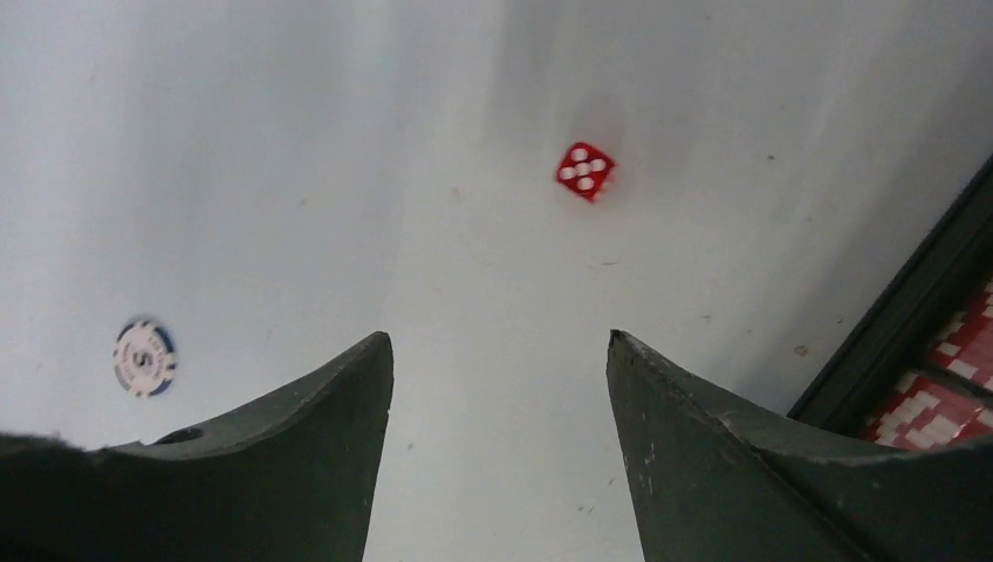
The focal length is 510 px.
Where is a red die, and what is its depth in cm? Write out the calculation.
Pixel: (588, 164)
Edge pixels: (563, 157), (606, 182)
Apparent size = sqrt((606 - 563)**2 + (182 - 157)**2) = 50 px
Physical size ~ 1.9 cm
Depth = focal length * physical size / apparent size = 510 * 1.9 / 50 = 19.4 cm
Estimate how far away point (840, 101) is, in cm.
17.3
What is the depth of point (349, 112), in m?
0.226
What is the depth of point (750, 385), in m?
0.183
